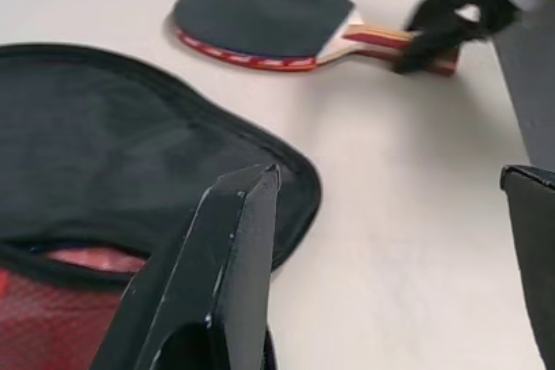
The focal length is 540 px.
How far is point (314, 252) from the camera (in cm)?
28.0
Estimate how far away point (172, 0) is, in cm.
50.3
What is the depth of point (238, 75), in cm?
41.1
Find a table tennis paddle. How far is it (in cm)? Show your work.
Position in the image: (259, 25)
Edge pixels: (172, 11), (404, 44)
Span in the image = sqrt((404 - 172)^2 + (44 - 11)^2) = 234 px
True span ≈ 20.3 cm
Distance from the camera = focal length * true span / span in the image = 540 * 20.3 / 234 = 46.8 cm
